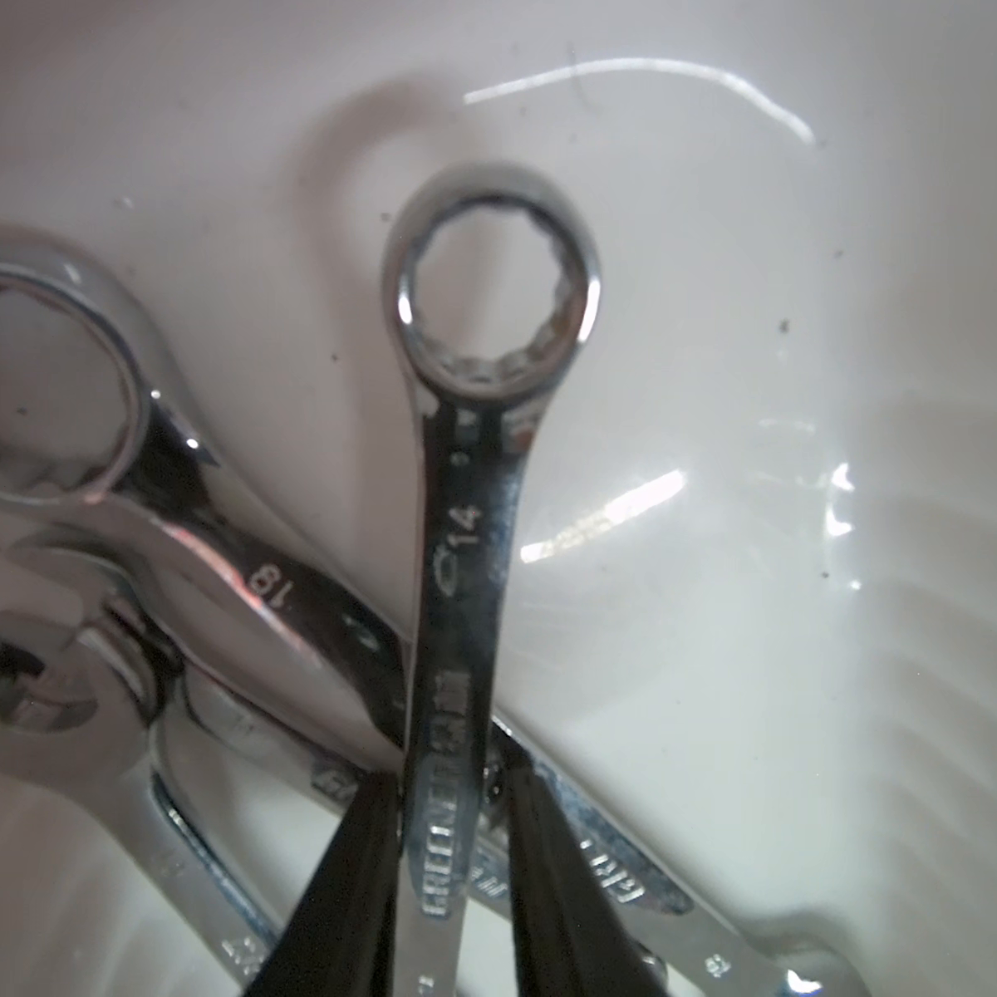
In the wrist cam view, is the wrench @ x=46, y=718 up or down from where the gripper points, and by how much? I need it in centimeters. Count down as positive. -2.0
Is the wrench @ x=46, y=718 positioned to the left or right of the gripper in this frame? left
